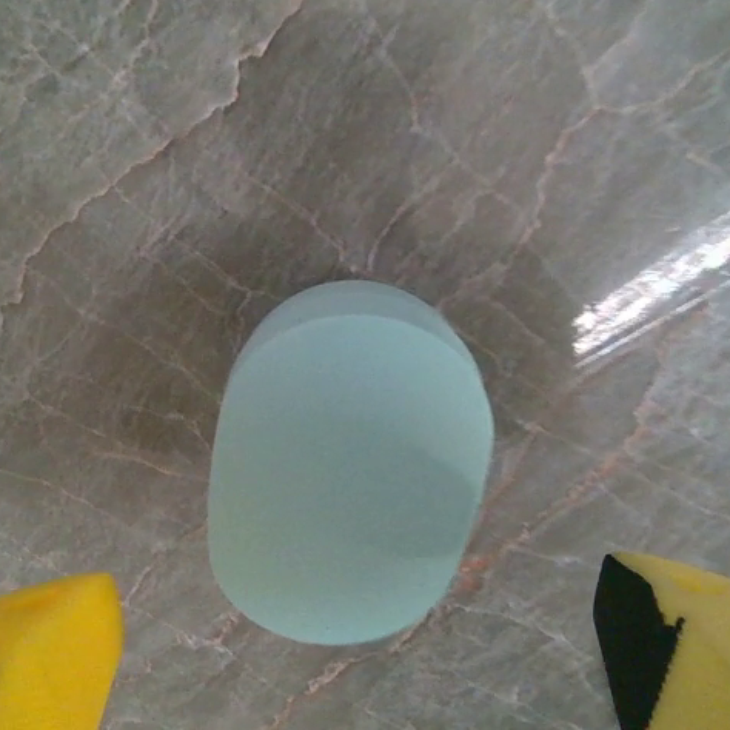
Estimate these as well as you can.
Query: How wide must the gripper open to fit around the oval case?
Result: About 1.6 in across.
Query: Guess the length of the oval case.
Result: It's about 2.3 in long.
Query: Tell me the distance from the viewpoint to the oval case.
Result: Approximately 3.4 in.
